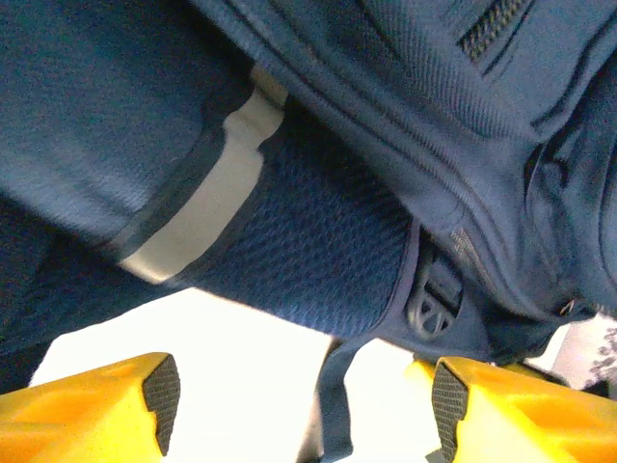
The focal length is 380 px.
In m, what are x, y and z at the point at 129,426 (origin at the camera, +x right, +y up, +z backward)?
(-0.032, -0.036, -0.070)

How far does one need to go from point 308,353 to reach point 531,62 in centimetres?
17.6

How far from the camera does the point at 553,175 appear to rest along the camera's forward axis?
12.2 centimetres

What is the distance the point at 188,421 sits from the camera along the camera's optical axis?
0.175 m

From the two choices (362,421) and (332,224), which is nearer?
(332,224)

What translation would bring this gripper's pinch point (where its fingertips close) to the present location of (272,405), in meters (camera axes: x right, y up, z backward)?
(-0.017, -0.060, -0.115)

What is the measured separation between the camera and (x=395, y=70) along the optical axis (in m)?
0.078

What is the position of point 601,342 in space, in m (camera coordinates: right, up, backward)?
(0.504, -0.182, -0.632)

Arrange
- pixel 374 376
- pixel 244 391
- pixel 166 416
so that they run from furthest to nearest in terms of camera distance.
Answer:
pixel 374 376, pixel 244 391, pixel 166 416

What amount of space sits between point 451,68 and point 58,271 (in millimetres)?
88

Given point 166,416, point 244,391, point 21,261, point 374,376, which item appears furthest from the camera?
point 374,376

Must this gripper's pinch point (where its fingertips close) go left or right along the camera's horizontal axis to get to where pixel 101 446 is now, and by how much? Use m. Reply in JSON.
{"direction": "left", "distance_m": 0.033}

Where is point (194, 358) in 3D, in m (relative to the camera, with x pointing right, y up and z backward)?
(-0.048, -0.055, -0.168)

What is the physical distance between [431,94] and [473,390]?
0.203 ft

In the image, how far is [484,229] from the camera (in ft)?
0.383

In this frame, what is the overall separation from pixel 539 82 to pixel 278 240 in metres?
0.076

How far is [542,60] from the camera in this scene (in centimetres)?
9.0

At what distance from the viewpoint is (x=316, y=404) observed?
23.4 centimetres

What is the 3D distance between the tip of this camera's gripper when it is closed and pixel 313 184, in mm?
47

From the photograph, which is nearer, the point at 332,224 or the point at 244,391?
the point at 332,224

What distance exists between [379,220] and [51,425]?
0.294 ft

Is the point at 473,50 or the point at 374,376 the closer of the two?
the point at 473,50

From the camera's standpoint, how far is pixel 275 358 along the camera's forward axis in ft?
0.659

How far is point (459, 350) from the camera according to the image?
0.551ft

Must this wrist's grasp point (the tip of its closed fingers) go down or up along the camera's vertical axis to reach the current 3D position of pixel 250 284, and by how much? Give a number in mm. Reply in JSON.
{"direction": "up", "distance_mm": 23}

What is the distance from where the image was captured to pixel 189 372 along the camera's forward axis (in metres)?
0.169

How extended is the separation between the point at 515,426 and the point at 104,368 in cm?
7.8
